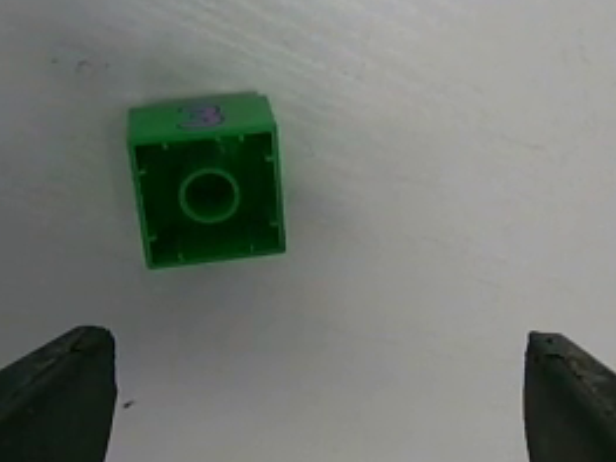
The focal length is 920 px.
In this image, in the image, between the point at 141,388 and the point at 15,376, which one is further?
the point at 141,388

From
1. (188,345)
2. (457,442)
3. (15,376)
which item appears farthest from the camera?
(457,442)

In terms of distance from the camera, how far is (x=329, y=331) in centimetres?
25.0

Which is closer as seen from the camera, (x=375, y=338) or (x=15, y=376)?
(x=15, y=376)

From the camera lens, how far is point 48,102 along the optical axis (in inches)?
8.24

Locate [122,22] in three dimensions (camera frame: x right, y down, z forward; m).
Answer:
(-0.040, -0.045, 0.203)

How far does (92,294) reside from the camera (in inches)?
9.19

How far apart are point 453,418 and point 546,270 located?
54mm

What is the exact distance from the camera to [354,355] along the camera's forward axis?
0.255 metres

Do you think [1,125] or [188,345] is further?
[188,345]

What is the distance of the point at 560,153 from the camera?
0.772ft

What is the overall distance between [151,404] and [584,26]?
0.149m

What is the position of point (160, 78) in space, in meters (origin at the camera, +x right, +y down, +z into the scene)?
(-0.033, -0.034, 0.210)

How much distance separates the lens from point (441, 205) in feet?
0.777

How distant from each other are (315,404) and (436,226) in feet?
0.207

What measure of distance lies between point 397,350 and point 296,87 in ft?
0.271

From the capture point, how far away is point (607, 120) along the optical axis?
233 mm

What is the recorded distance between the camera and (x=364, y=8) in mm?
210

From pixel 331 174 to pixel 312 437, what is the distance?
83mm

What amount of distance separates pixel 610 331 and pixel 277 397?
99 millimetres

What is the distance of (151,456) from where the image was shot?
0.856 ft

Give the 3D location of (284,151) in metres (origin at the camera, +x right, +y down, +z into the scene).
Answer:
(-0.005, -0.019, 0.224)

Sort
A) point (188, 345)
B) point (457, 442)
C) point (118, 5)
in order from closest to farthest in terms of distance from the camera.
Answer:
1. point (118, 5)
2. point (188, 345)
3. point (457, 442)
